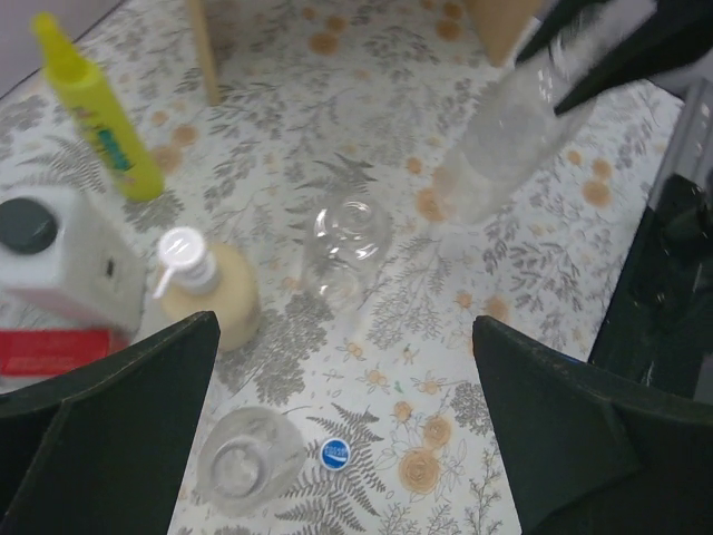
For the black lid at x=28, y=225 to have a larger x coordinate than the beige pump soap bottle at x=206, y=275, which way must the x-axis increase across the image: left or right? Left.
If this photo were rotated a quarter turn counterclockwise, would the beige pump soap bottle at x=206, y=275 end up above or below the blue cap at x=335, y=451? Below.
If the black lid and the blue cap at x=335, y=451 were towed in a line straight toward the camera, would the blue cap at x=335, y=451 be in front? No.
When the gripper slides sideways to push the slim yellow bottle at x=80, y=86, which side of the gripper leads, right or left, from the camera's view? Left.
